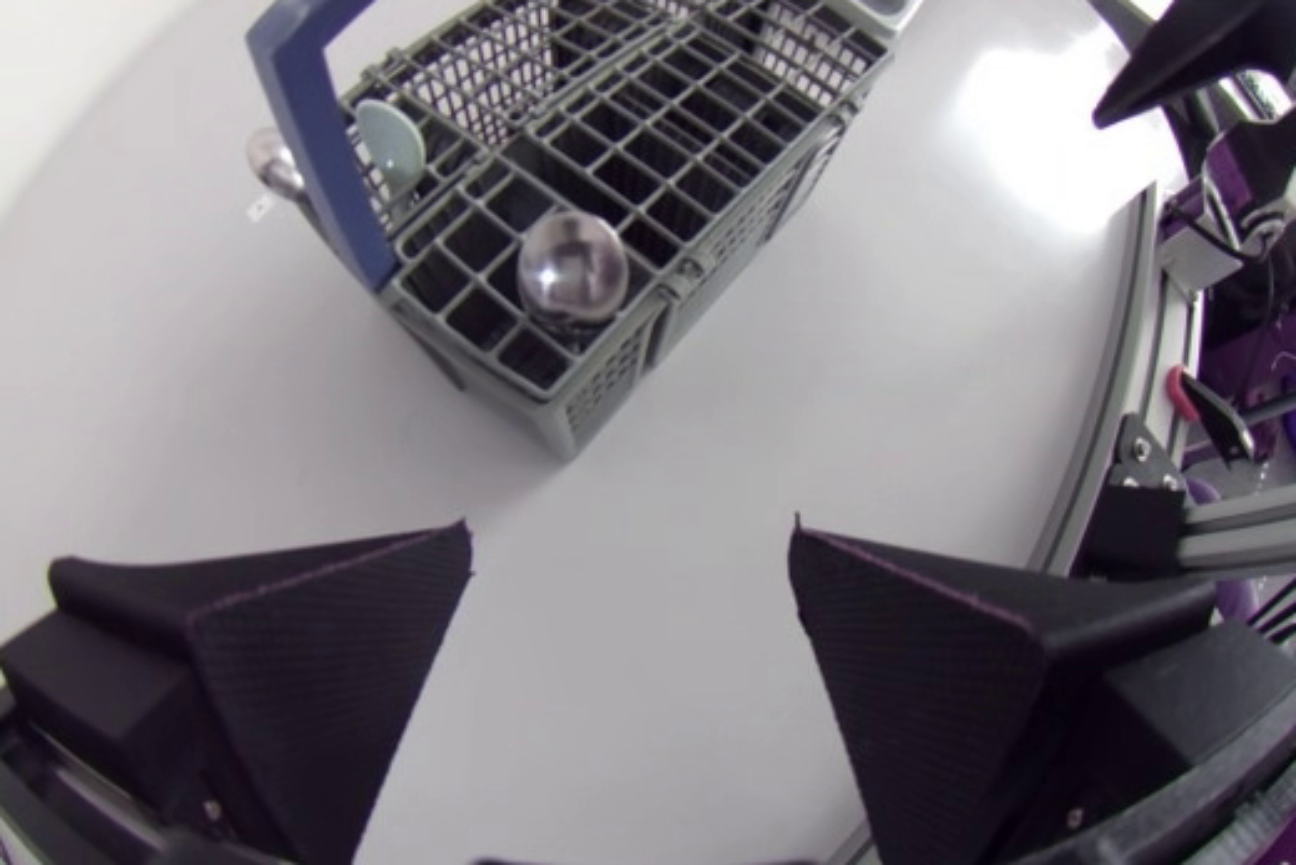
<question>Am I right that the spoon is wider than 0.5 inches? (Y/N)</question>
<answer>Y</answer>
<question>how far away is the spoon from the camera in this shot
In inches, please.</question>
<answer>5.4 inches</answer>
